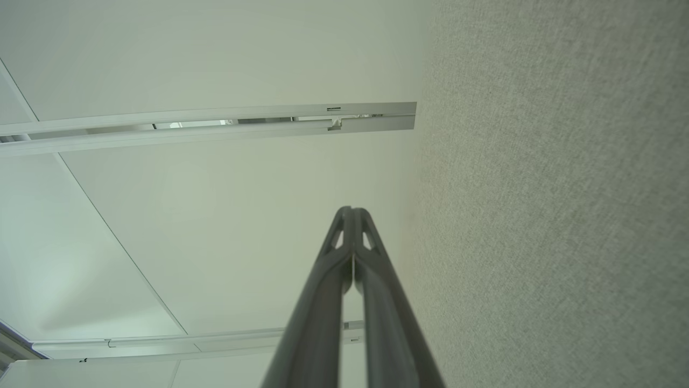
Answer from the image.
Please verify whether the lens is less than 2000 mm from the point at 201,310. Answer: yep
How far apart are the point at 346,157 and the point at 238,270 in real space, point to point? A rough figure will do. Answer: 582 mm
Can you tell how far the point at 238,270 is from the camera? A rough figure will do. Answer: 956 mm
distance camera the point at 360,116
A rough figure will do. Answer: 699 mm
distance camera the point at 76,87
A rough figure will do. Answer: 601 mm
